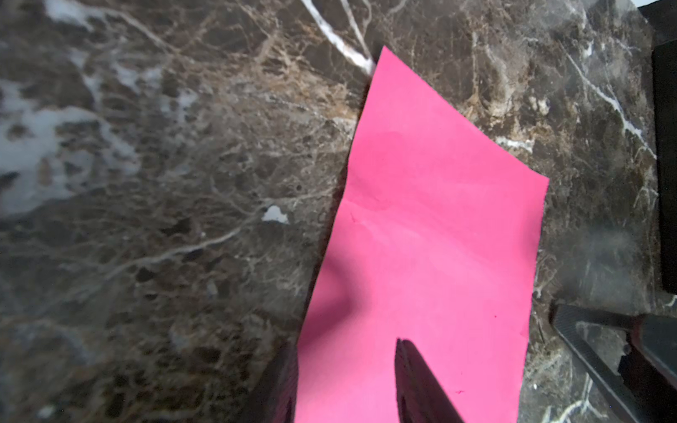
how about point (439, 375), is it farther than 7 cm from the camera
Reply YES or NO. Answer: YES
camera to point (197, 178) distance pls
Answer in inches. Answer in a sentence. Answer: Point (197, 178) is at a depth of 3.4 in.
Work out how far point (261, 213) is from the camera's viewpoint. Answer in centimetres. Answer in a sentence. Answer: The camera is separated from point (261, 213) by 9.6 cm.
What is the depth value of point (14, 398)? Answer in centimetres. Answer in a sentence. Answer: The camera is separated from point (14, 398) by 6.8 cm.
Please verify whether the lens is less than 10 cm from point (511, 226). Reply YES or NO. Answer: NO
